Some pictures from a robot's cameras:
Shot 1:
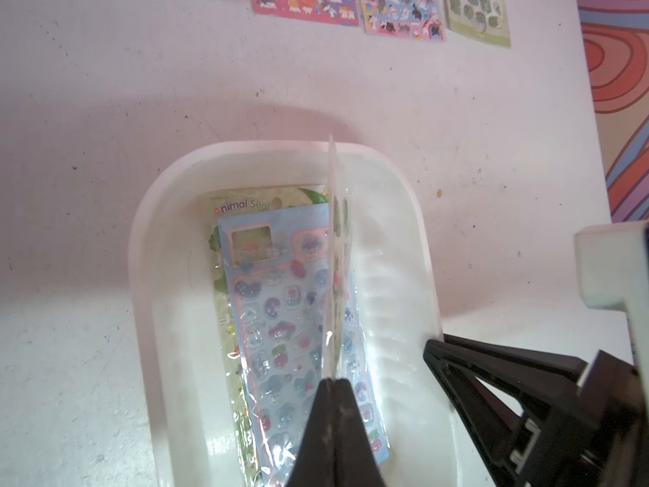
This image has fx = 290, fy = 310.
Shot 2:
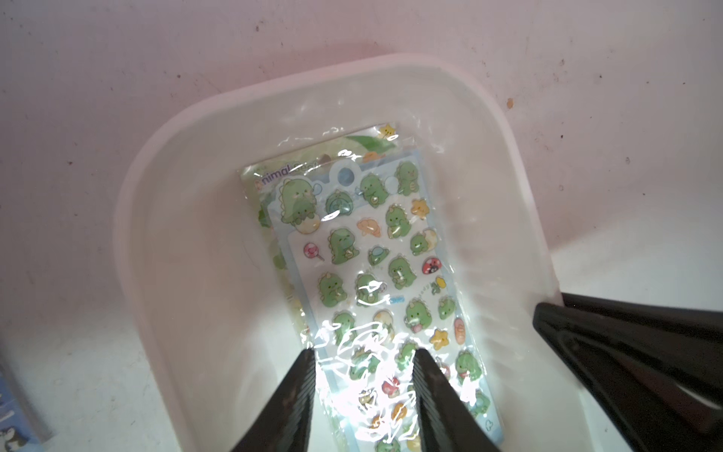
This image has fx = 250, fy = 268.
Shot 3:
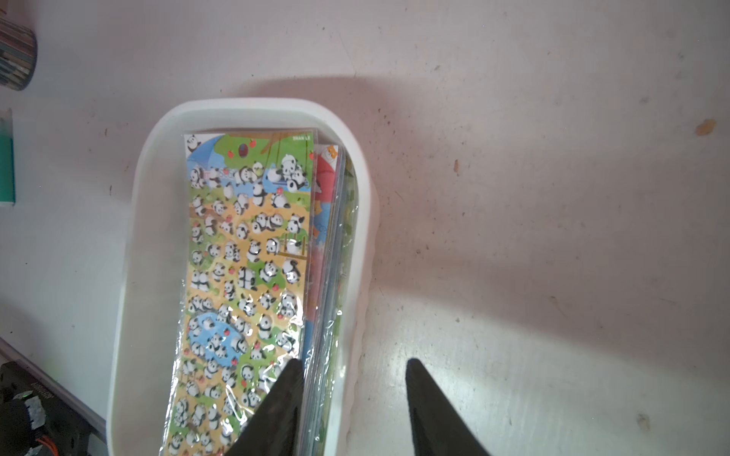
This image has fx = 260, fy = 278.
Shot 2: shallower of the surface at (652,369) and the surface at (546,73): surface at (652,369)
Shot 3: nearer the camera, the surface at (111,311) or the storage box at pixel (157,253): storage box at pixel (157,253)
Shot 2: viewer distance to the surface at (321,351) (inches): 6.3
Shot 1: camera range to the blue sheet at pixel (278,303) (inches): 7.9
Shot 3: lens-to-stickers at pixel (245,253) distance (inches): 6.8
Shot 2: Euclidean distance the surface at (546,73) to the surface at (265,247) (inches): 9.7
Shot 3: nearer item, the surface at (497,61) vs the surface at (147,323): surface at (497,61)
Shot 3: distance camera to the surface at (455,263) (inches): 6.4
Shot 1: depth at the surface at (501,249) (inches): 12.0
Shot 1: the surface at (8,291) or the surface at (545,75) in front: surface at (8,291)
